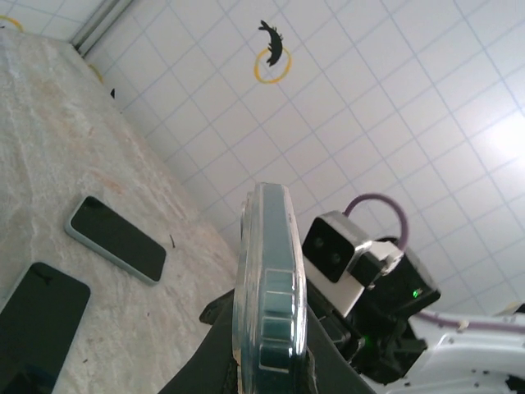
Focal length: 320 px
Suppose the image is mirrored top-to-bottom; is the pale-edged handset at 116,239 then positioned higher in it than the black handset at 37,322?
No
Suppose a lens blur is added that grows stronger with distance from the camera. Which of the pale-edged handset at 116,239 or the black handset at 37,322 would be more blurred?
The pale-edged handset
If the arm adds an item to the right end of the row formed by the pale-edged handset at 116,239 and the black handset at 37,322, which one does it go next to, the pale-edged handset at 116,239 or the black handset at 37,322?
The pale-edged handset
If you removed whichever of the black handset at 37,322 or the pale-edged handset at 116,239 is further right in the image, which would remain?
The black handset
